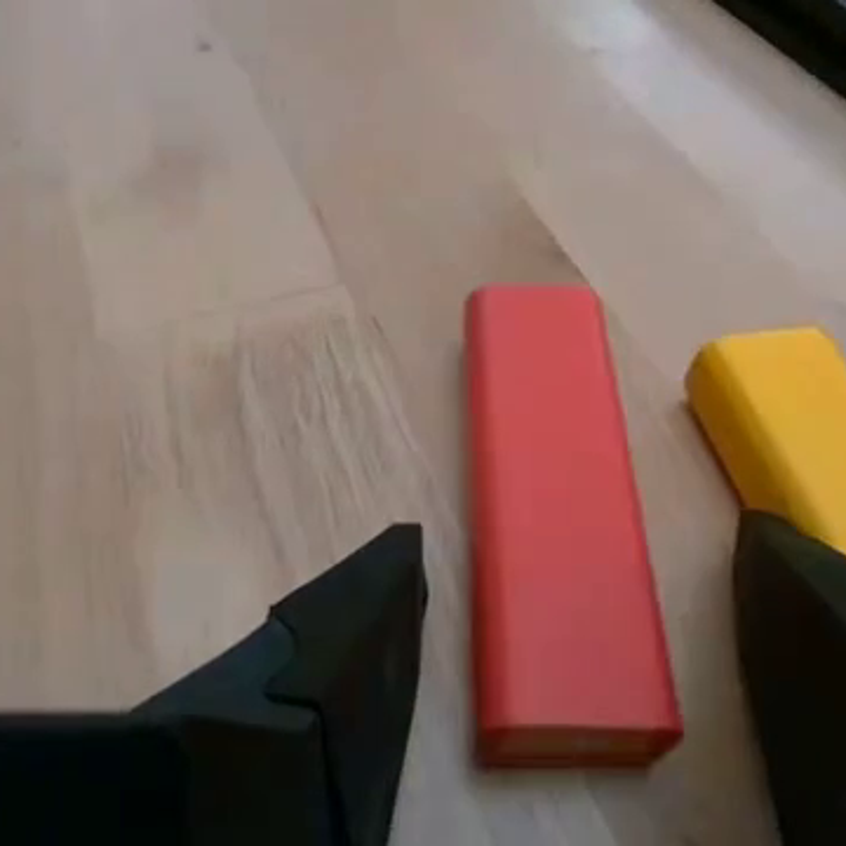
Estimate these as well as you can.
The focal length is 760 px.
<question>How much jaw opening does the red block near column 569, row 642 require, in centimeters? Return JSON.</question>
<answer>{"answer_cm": 2.2}</answer>
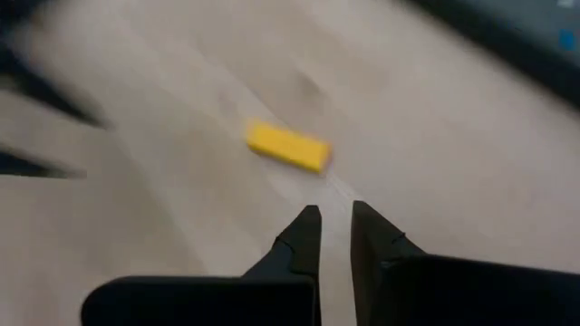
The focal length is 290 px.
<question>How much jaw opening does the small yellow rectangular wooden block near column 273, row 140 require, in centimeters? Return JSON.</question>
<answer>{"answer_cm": 2.5}</answer>
